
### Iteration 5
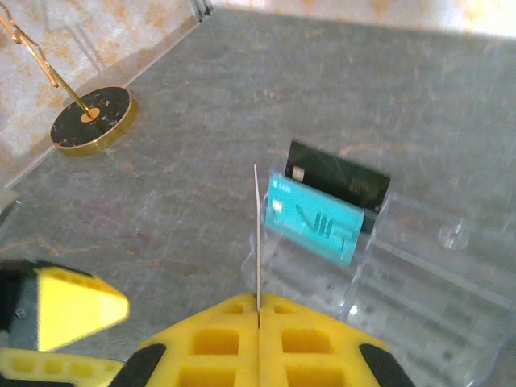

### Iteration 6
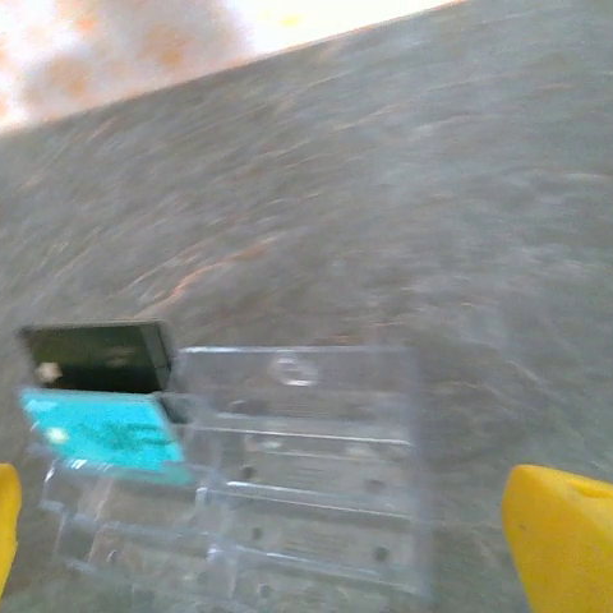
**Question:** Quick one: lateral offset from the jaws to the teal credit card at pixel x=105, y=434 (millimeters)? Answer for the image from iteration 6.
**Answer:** 79 left

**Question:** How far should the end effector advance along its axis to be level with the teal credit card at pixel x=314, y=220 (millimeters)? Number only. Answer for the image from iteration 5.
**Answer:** 159

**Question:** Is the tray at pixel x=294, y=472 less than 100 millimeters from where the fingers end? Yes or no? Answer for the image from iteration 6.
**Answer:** No

